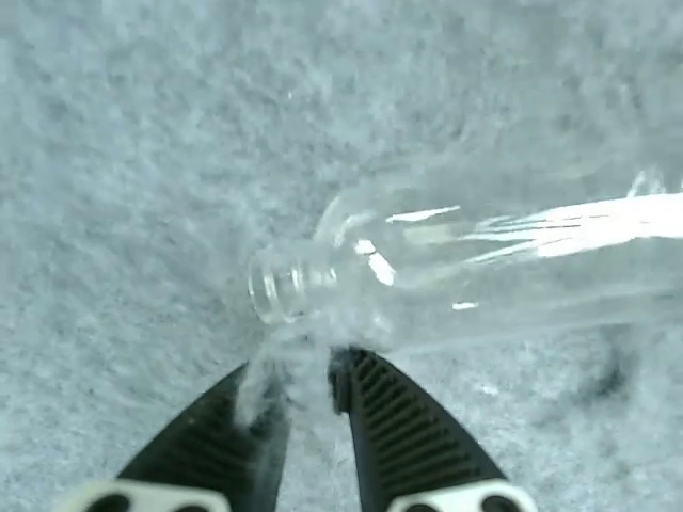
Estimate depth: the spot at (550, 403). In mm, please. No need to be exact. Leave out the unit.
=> 151
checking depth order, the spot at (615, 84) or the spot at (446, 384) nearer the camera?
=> spot at (615, 84)
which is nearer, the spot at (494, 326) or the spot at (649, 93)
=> spot at (649, 93)
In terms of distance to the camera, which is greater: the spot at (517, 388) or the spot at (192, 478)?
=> spot at (517, 388)
